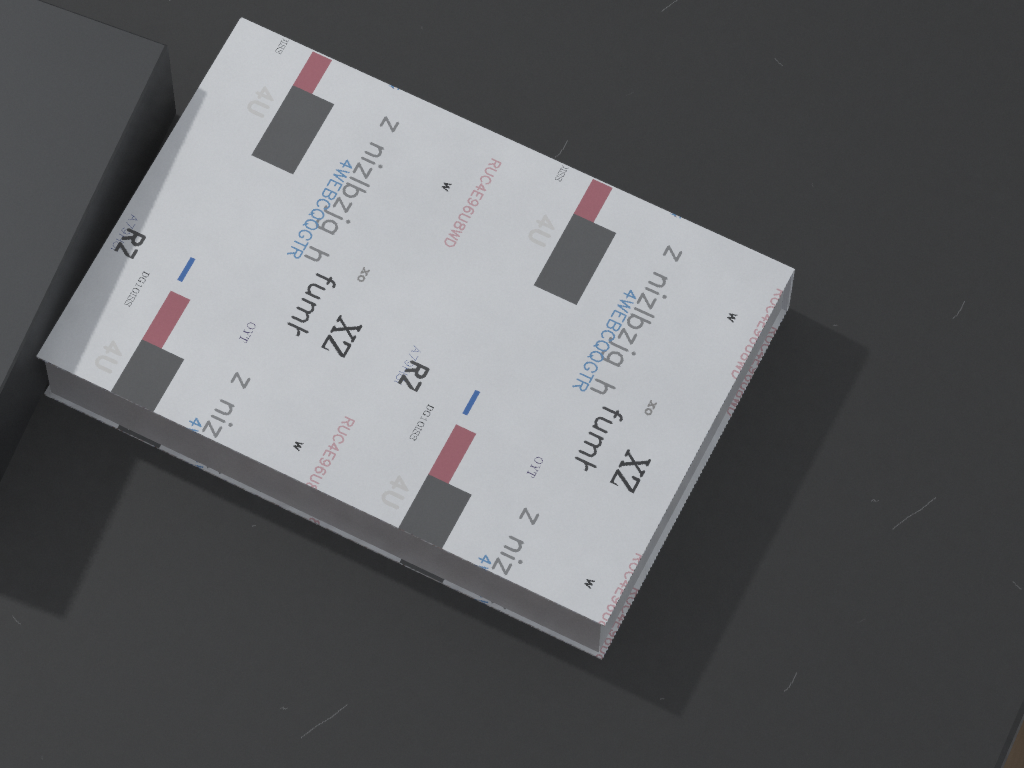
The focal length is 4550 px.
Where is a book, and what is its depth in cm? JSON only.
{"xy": [418, 335], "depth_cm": 155.6}
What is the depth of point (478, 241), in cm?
157.0
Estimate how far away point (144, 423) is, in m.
1.562
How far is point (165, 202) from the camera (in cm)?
157.5
